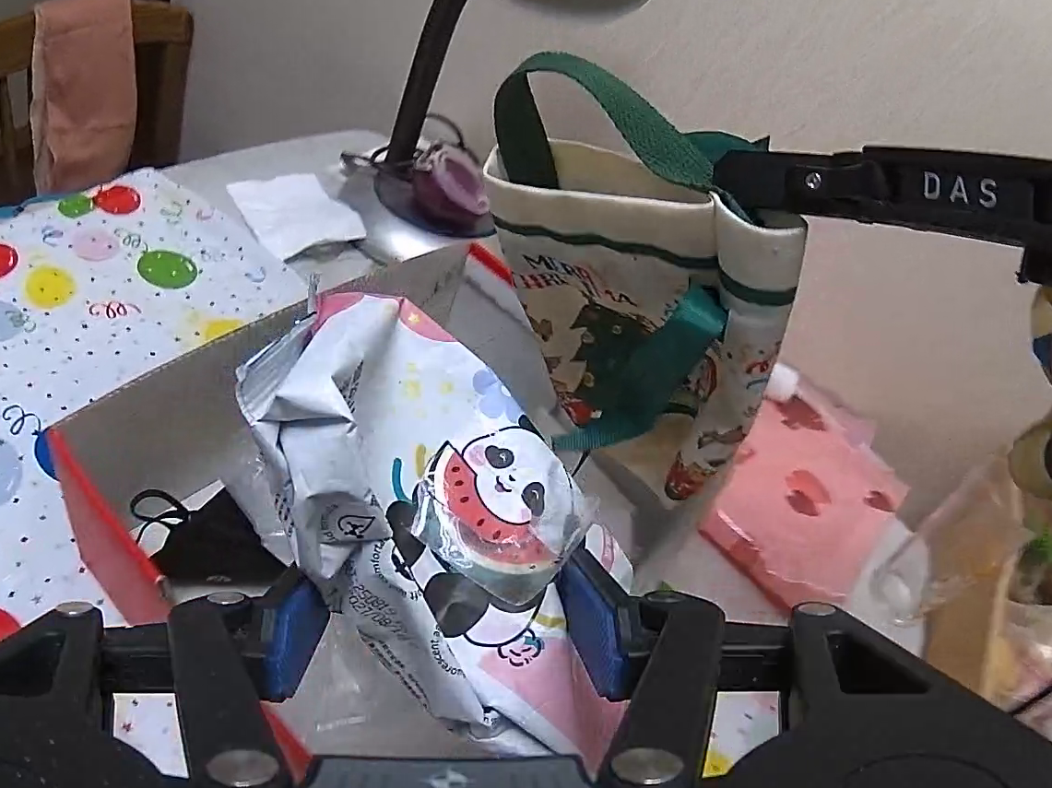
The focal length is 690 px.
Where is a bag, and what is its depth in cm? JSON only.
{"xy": [655, 294], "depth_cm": 20.5}
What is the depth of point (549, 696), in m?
0.120
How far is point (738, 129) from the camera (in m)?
0.541
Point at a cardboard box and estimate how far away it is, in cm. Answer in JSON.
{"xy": [168, 431], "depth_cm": 30.2}
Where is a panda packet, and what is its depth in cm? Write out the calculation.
Pixel: (430, 507)
Opposite edges: (349, 616), (552, 452)
Apparent size = √((552 - 349)² + (616 - 452)²) = 261 px
Actual size ≈ 5.0 cm
Distance = focal length × actual size / apparent size = 690 × 5.0 / 261 = 13.2 cm
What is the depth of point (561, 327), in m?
0.250
